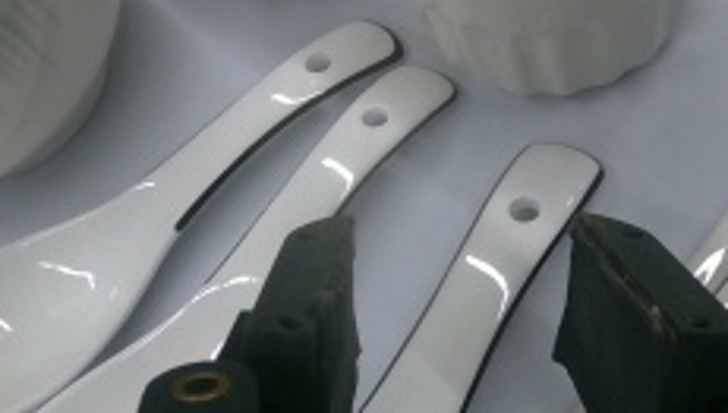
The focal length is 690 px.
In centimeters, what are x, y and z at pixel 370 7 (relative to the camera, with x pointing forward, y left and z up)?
(17.5, -0.2, 5.0)

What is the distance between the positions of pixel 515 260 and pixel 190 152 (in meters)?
0.08

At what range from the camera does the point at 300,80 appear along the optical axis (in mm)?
159

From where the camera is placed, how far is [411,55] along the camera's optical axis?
0.541 ft

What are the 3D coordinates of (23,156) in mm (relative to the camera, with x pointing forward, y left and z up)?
(163, 79, 12)

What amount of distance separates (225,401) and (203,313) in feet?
0.25

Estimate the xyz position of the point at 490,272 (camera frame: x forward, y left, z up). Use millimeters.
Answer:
(137, -26, -13)

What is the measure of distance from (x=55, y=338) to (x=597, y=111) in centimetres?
12.8

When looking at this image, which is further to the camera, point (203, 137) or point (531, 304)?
point (203, 137)

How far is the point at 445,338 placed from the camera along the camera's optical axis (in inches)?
5.33

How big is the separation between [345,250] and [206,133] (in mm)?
80

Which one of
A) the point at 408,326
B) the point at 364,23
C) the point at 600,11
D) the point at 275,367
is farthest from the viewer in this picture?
the point at 364,23

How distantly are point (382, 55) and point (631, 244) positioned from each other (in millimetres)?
89

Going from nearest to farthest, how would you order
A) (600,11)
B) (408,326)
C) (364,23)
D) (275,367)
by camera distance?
(275,367)
(600,11)
(408,326)
(364,23)

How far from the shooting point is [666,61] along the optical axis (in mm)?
144

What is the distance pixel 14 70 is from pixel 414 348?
3.86 inches

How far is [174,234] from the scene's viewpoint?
155 mm

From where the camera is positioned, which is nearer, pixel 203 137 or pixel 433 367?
pixel 433 367

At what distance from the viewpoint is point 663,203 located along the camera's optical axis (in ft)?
0.44

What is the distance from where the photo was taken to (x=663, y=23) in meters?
0.13

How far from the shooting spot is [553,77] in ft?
0.45

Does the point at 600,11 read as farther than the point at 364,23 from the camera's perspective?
No

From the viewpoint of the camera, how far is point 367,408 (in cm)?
13.5
